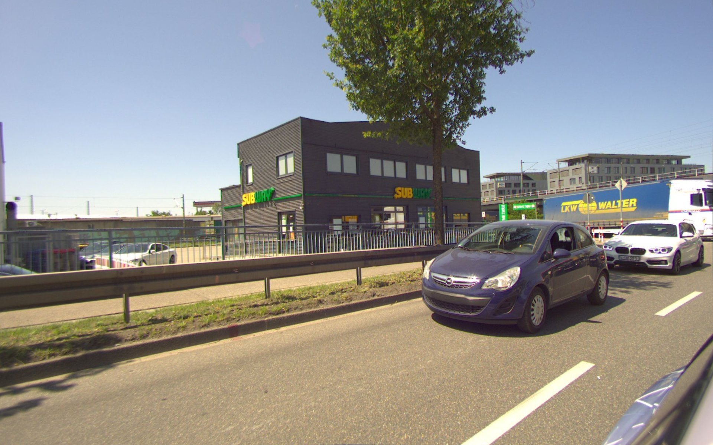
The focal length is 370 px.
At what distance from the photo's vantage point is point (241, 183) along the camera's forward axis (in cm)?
2410

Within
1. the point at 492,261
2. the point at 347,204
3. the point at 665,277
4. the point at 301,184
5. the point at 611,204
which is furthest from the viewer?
the point at 611,204

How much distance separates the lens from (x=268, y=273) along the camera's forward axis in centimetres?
567

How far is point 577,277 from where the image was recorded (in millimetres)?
5547

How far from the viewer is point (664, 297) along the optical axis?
6.86 m

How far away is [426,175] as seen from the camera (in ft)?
85.8

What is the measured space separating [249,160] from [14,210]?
11494mm

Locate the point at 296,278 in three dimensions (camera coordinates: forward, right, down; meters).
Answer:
(8.85, -1.33, 1.39)

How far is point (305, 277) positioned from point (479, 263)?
4.84 m

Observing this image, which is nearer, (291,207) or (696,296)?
(696,296)

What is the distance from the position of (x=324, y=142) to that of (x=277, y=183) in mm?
3576

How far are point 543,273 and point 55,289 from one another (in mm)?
5877

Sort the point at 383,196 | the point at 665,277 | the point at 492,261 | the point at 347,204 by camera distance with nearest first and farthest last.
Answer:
1. the point at 492,261
2. the point at 665,277
3. the point at 347,204
4. the point at 383,196

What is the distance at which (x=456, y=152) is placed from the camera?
28.6 metres

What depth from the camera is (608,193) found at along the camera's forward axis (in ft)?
101

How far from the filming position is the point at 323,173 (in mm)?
19919

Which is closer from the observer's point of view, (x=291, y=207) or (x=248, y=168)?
(x=291, y=207)

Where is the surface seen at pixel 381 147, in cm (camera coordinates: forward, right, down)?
(2303, 187, -427)

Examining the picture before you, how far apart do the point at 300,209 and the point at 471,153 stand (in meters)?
16.8

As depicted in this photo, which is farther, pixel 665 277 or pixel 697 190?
pixel 697 190

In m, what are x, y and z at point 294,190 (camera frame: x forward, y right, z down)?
(19.70, -3.08, -1.41)

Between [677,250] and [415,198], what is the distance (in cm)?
1603

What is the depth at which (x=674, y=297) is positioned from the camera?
680 cm
